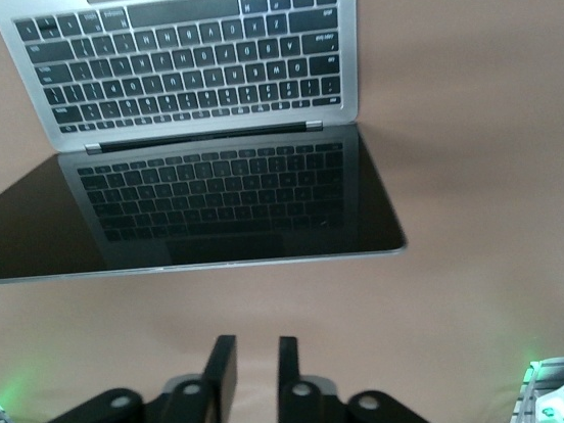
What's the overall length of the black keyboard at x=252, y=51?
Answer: Somewhere around 10.7 in.
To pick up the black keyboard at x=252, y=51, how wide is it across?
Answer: It measures about 3.9 in.
